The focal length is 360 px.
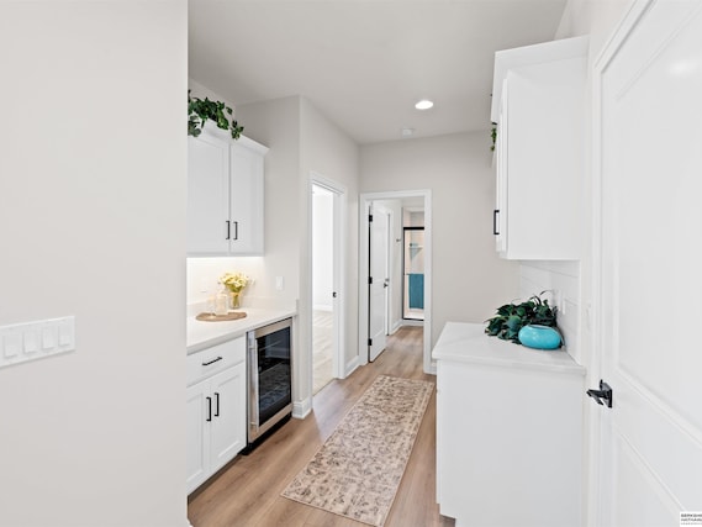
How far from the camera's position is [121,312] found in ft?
4.30

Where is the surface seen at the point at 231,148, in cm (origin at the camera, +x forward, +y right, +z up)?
(263, -89, 85)

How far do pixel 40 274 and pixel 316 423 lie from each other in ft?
7.56

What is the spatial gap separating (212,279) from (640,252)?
9.10ft

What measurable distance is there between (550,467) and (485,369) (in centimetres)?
48

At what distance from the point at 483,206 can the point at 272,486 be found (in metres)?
3.26

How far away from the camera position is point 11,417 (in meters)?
1.02

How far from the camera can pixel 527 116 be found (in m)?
1.60

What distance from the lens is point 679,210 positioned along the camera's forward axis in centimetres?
83

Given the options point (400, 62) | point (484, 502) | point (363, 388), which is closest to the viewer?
point (484, 502)

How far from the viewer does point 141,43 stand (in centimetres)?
137

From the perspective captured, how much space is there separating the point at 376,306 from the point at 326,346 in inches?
39.4

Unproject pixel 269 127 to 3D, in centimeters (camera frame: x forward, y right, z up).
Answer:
(305, -70, 116)

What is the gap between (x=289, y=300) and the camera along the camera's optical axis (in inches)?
117

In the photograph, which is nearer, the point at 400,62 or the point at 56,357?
the point at 56,357

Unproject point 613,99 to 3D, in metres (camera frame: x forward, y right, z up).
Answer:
(1.21, 0.88, 0.55)

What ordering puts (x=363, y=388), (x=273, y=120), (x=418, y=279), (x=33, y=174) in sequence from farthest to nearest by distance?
(x=418, y=279) → (x=363, y=388) → (x=273, y=120) → (x=33, y=174)

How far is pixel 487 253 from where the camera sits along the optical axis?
12.8ft

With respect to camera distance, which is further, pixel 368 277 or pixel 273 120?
pixel 368 277

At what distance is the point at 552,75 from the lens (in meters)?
1.58

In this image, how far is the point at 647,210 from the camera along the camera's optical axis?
983 millimetres

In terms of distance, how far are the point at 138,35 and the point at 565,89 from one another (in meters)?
1.76

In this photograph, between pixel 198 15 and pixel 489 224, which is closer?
pixel 198 15
